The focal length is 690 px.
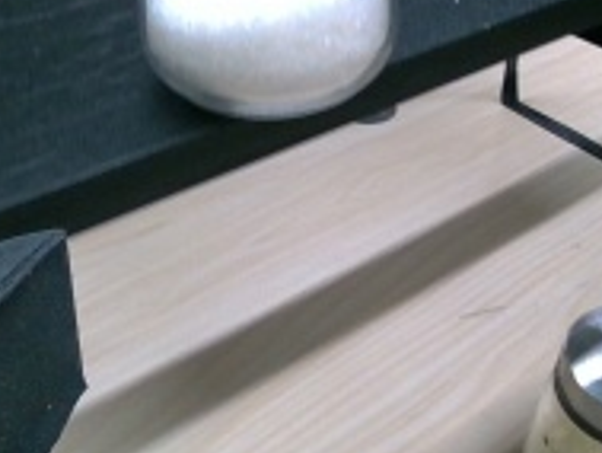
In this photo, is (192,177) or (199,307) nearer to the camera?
(192,177)

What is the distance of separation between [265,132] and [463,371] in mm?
244

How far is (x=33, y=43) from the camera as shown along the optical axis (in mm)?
214

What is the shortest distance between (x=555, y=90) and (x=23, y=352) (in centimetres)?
59.5

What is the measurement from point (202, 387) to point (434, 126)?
301 millimetres

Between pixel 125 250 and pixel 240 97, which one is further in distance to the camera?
pixel 125 250

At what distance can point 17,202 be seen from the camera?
0.155 metres

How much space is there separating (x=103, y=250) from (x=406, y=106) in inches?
11.04

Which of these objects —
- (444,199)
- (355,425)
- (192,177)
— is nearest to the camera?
(192,177)

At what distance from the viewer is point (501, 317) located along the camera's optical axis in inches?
16.11

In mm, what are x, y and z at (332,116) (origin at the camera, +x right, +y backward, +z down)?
(9, -193, -31)

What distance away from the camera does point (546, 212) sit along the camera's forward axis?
480 mm

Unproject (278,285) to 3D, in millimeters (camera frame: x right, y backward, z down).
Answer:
(-14, -435, 37)

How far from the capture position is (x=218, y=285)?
437 mm

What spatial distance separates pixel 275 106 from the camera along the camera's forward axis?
0.166 meters

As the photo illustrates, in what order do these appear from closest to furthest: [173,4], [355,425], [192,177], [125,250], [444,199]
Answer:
[173,4] → [192,177] → [355,425] → [125,250] → [444,199]

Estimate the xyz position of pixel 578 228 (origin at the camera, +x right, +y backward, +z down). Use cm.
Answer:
(18.9, -46.6, 0.1)

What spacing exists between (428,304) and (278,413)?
4.57 inches

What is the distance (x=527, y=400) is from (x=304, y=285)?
14.8cm

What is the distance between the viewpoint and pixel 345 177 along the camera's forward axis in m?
0.517

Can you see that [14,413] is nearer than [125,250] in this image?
Yes

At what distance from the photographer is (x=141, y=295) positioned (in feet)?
1.419

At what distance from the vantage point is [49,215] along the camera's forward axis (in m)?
0.161
